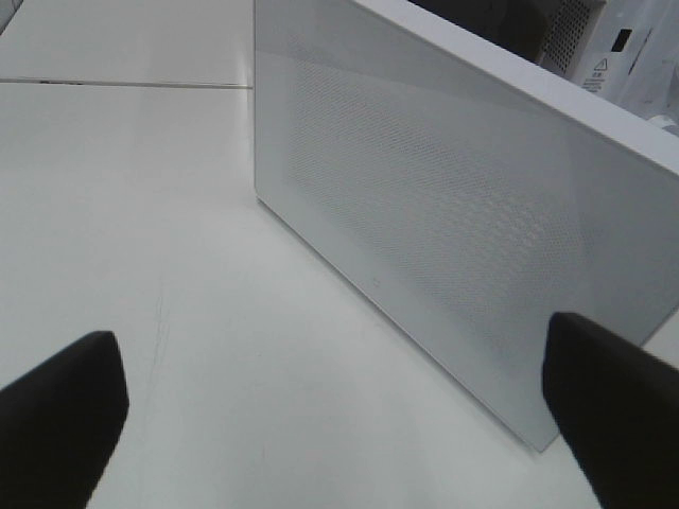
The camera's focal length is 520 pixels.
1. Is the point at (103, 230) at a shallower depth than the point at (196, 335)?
Nope.
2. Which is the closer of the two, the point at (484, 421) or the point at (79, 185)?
The point at (484, 421).
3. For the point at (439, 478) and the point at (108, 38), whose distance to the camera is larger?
The point at (108, 38).
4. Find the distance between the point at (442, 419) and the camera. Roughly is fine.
0.41m.
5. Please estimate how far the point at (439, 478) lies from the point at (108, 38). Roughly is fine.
0.75m.
